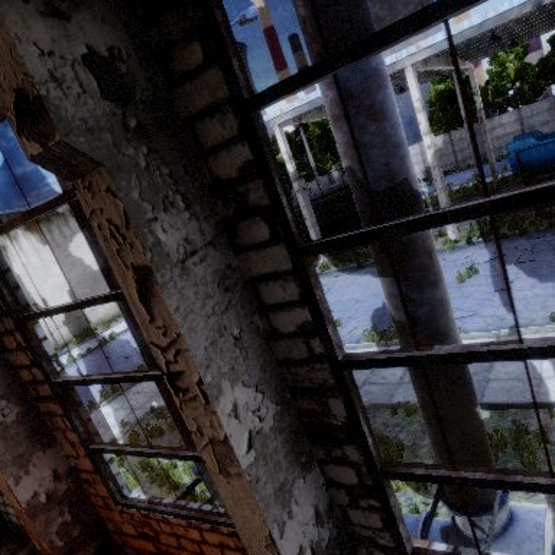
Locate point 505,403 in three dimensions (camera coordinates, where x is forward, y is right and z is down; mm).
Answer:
(8319, 4264, 2373)

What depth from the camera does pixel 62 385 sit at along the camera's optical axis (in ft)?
20.4

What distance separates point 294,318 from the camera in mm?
3669

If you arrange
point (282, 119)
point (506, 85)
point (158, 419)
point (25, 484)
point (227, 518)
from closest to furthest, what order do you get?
point (227, 518) → point (25, 484) → point (158, 419) → point (282, 119) → point (506, 85)

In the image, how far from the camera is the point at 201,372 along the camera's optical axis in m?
3.27

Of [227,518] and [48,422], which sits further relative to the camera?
[48,422]

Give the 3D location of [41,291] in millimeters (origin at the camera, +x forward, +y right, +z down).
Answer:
(29601, -14632, 926)

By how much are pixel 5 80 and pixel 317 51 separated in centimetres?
225

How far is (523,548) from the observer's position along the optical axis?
4.46 meters

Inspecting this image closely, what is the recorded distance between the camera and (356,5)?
367 cm

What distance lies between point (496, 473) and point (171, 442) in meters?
10.2

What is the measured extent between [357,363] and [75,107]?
8.39 ft

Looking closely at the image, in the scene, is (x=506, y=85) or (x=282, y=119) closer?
(x=282, y=119)

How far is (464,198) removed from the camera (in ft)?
96.2

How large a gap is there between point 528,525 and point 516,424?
9.66 ft

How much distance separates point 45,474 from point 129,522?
1.39 meters

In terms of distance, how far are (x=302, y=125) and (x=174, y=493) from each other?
4736 centimetres

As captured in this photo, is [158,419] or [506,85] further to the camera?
[506,85]

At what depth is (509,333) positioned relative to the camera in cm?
1091

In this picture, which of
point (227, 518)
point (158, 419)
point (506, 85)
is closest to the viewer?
point (227, 518)

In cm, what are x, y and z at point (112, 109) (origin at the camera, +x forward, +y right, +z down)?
(308, -105, -107)

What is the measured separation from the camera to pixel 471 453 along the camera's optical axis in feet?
14.6

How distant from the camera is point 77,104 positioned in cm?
289
